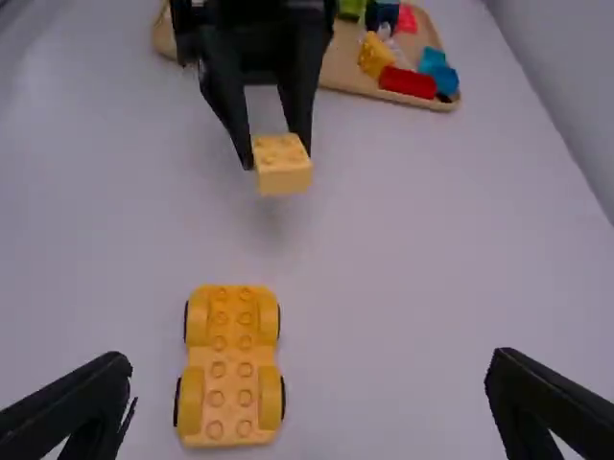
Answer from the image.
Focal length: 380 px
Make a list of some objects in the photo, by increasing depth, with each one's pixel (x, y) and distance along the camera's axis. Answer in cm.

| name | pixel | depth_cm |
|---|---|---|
| yellow toy car base | [230, 391] | 21.7 |
| red toy block | [410, 82] | 45.2 |
| blue toy block | [447, 80] | 46.6 |
| blue toy block | [432, 57] | 49.8 |
| red toy block | [407, 21] | 57.2 |

